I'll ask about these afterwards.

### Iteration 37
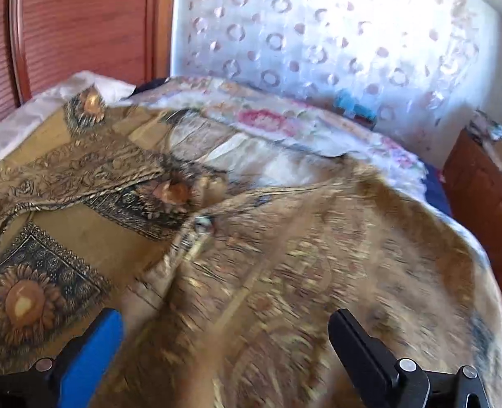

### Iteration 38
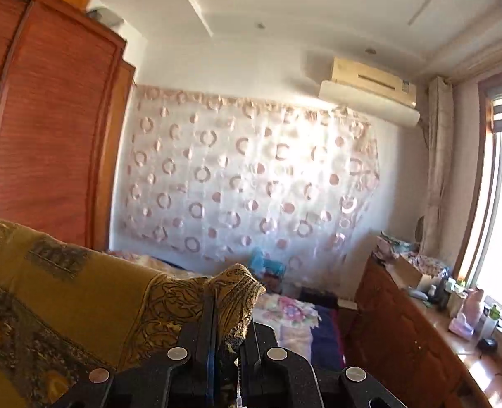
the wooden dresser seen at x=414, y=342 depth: 102.3 centimetres
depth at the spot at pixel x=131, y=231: 223.0 centimetres
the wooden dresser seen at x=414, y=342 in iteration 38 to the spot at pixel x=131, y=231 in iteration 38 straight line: 239.4 centimetres
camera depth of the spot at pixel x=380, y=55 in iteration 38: 168.7 centimetres
